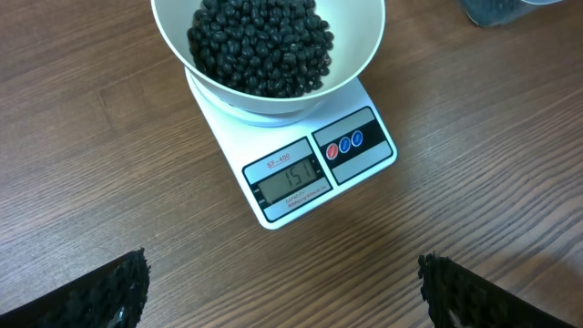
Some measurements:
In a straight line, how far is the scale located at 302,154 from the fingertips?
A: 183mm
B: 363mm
A
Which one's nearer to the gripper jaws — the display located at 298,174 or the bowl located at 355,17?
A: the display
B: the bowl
A
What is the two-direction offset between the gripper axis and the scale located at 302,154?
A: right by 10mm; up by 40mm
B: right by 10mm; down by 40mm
B
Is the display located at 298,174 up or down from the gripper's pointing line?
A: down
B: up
A
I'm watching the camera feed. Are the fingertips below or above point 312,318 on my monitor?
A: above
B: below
A
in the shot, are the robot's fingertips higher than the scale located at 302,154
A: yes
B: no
B
